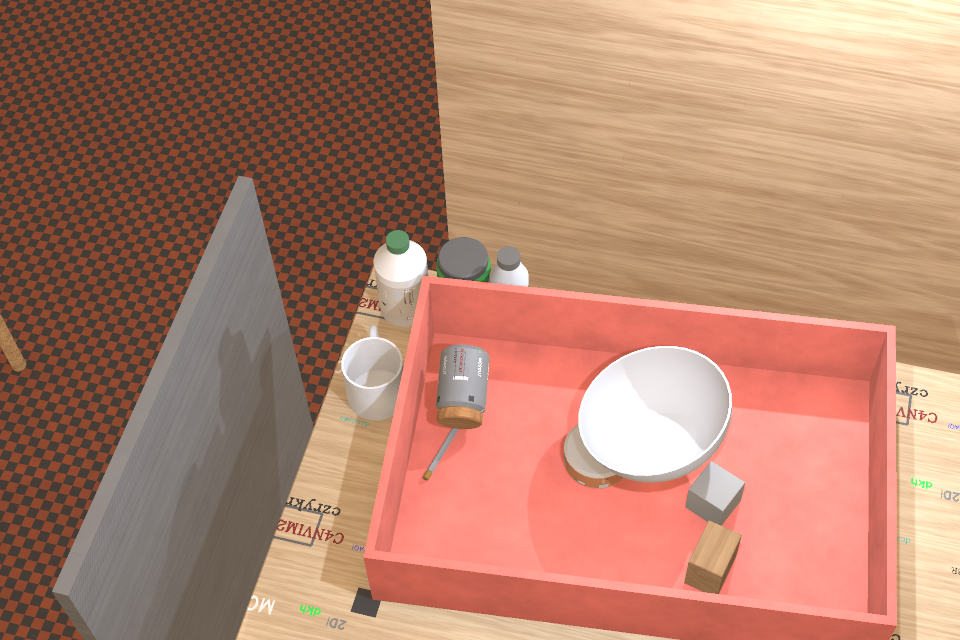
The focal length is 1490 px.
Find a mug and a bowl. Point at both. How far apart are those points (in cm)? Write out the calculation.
Mug: at (372, 376), depth ~ 197.8 cm
Bowl: at (656, 413), depth ~ 188.5 cm
Offset in the image plane ~ 36.9 cm
Depth offset = 197.8 - 188.5 = 9.3 cm
Straight-line distance = sqrt(offset in the image plane**2 + depth offset**2) = sqrt(36.9**2 + 9.3**2) = 38.1 cm
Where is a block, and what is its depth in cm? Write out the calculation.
Location: (715, 494)
Opposite edges: (700, 516), (729, 472)
Apparent span = sqrt((729 - 700)**2 + (516 - 472)**2) = 53 px
Physical span ~ 6.5 cm
Distance from the camera = focal length * physical span / apparent span = 1490 * 6.5 / 53 = 182.7 cm
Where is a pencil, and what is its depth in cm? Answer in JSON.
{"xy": [440, 454], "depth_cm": 190.2}
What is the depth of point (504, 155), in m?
2.393
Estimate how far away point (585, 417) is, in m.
1.850
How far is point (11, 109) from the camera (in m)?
3.348
